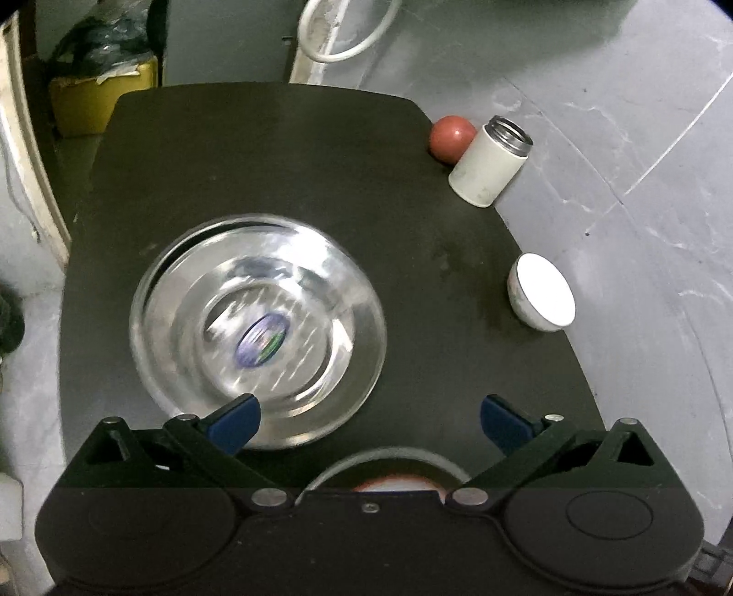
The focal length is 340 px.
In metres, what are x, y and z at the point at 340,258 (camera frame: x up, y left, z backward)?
(0.043, 0.023, -0.251)

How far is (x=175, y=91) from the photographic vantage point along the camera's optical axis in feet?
1.10

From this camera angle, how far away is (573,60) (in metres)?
0.25

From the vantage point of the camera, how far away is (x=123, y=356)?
19.0cm

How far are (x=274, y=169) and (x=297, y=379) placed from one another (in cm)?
22.0

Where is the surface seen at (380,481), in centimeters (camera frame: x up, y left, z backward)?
(-8.4, -0.5, -16.2)

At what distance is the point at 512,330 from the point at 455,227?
13.1 cm

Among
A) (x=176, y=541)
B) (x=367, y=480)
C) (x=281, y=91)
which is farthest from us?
(x=281, y=91)

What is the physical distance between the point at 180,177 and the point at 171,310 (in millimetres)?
161

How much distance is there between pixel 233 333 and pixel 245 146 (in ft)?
0.73

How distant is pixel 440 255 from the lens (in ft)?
1.10

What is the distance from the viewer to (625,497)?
0.05 metres

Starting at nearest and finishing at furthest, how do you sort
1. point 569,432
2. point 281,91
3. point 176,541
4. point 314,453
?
point 176,541 → point 569,432 → point 314,453 → point 281,91

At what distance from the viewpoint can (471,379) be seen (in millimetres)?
278

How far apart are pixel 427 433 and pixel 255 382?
0.13 metres

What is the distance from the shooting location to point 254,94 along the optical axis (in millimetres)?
378

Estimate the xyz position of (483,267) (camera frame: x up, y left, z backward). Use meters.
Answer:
(0.053, -0.120, -0.351)

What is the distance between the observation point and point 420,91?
0.50 metres

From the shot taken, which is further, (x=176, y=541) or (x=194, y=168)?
(x=194, y=168)

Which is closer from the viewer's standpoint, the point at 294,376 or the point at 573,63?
the point at 294,376

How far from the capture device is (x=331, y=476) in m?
0.16

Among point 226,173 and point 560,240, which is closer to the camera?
point 226,173

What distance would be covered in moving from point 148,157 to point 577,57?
480 mm
